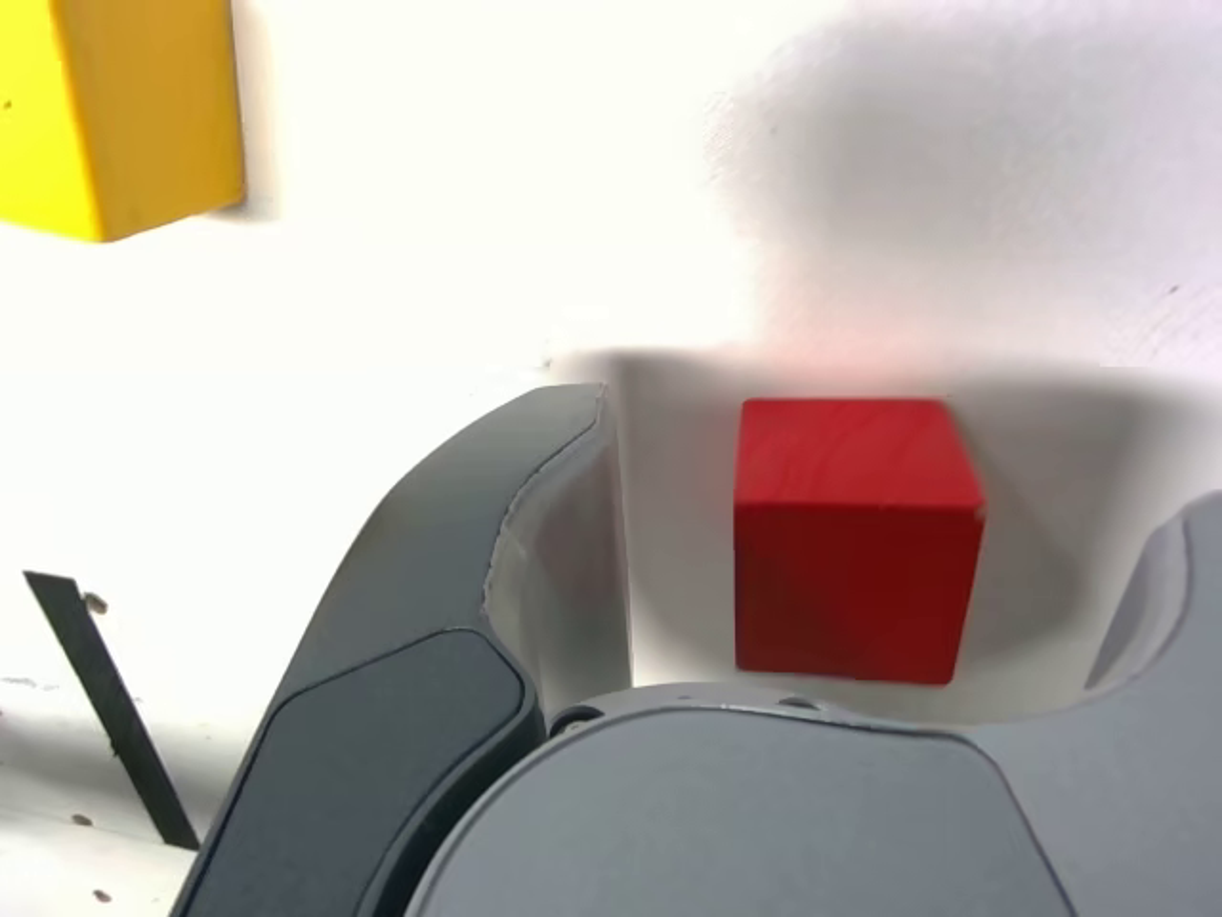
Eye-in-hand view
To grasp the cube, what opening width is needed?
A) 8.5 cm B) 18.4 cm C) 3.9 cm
C)

